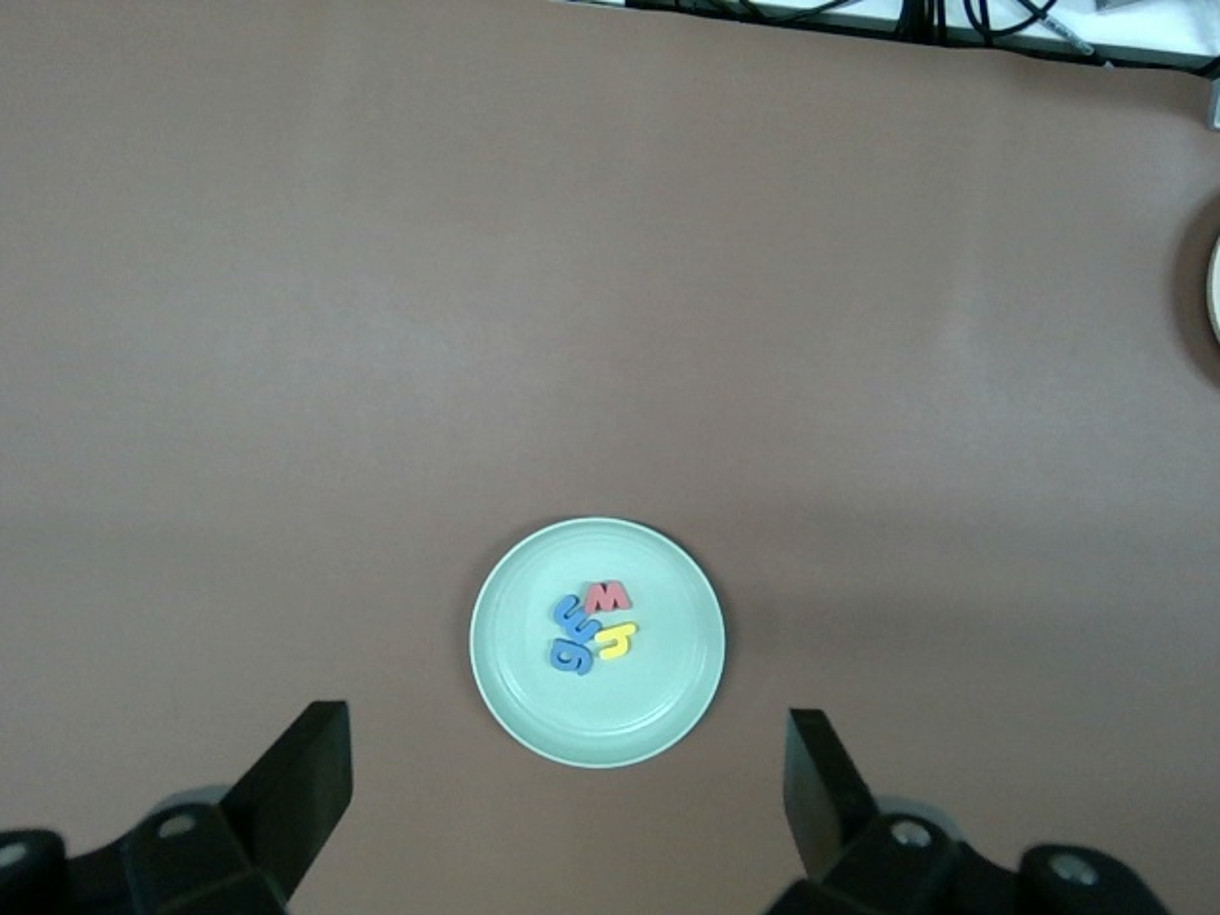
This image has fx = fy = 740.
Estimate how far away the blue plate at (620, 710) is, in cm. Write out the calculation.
Physical size ≈ 19.8 cm
Opposite edges: (471, 643), (723, 643)
Size in pixels = 723 - 471 = 252 px
Distance = focal length × physical size / size in pixels = 740 × 19.8 / 252 = 58.1 cm
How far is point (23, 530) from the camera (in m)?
0.600
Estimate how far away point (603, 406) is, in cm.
59.4
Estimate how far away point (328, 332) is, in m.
0.592
